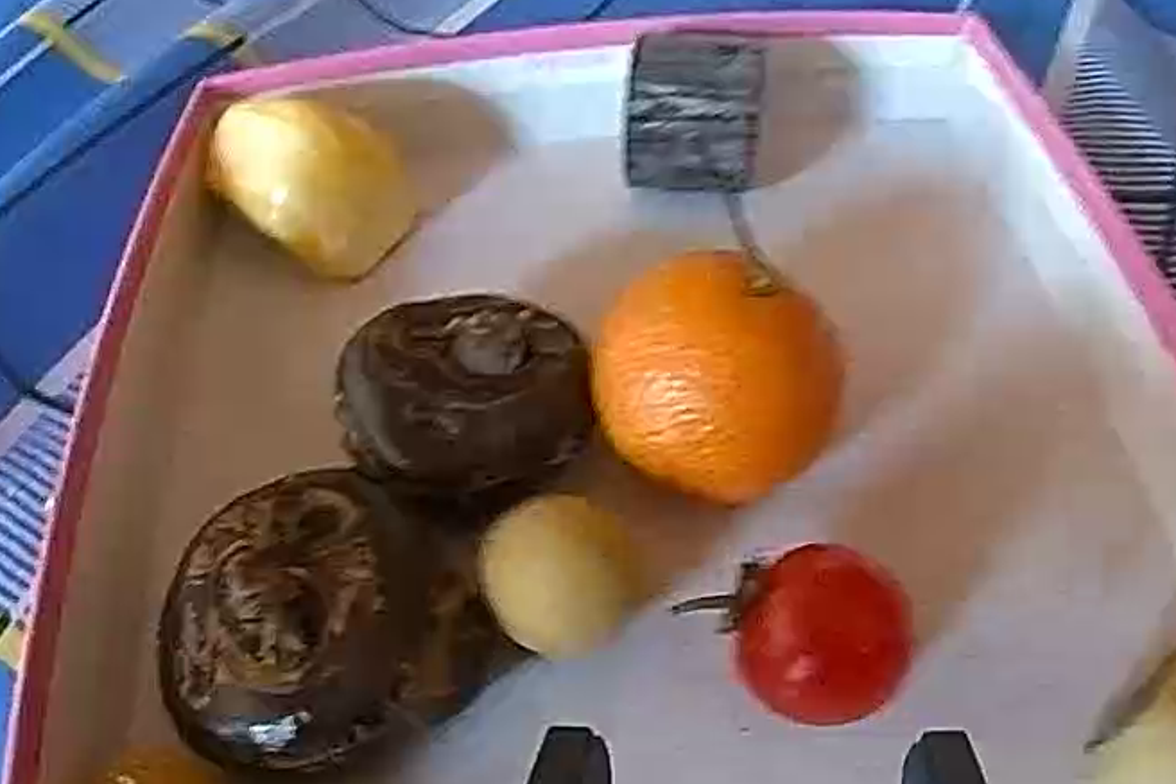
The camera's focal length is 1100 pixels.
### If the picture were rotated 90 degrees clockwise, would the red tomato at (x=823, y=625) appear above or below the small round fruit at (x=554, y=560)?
Below

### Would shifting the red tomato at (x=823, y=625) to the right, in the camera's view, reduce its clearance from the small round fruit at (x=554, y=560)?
No

